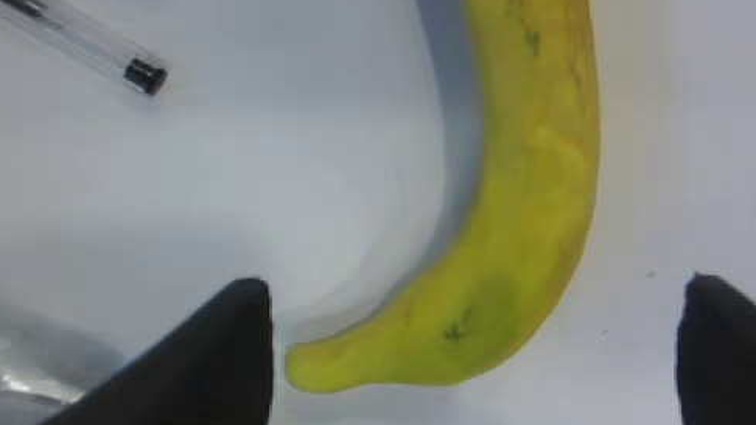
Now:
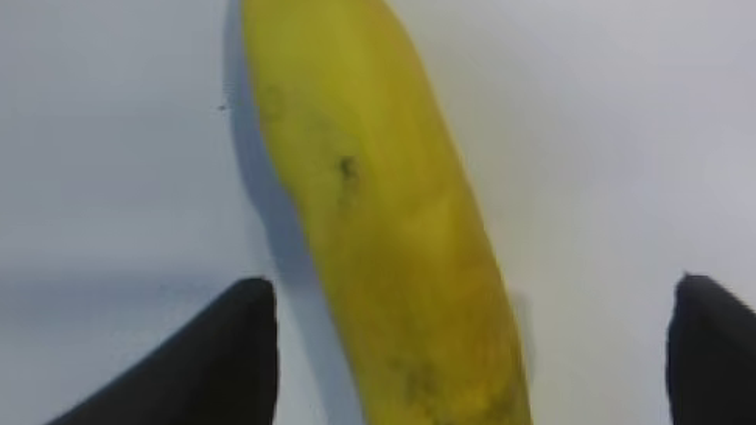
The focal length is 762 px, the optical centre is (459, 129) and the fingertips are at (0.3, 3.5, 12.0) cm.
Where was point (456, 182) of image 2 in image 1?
out of view
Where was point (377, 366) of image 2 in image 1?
out of view
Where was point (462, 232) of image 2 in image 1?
out of view
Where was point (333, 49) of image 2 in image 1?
out of view
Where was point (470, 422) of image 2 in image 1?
[552, 31]
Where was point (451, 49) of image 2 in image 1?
out of view
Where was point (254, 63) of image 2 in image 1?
out of view
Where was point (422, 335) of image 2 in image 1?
out of view
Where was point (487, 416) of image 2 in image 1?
[564, 28]
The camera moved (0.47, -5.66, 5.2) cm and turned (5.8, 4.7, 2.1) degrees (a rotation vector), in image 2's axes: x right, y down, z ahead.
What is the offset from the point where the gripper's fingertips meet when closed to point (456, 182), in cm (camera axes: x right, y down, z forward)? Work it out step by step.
Same point in image 1: out of view, so can't triangulate
Estimated depth ≈ 14.1 cm
Right of the camera = (x − centre x) × depth / focal length = (456 − 459) × 14.1 / 762 = -0.1 cm
Down from the camera = (y − centre y) × depth / focal length = (182 − 129) × 14.1 / 762 = 1.0 cm
From the fingertips = (right, down, depth) − fingertips = (-0.1, 1.0, 14.1) − (0.3, 3.5, 12.0) = (-0.4, -2.5, 2.1) cm
Is that point where the fingertips would close? no
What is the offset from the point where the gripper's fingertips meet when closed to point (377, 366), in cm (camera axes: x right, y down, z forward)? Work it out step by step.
Same point in image 1: out of view, so can't triangulate
Estimated depth ≈ 13.6 cm
Right of the camera = (x − centre x) × depth / focal length = (377 − 459) × 13.6 / 762 = -1.5 cm
Down from the camera = (y − centre y) × depth / focal length = (366 − 129) × 13.6 / 762 = 4.2 cm
From the fingertips = (right, down, depth) − fingertips = (-1.5, 4.2, 13.6) − (0.3, 3.5, 12.0) = (-1.8, 0.7, 1.6) cm
Is that point where the fingertips would close? maybe
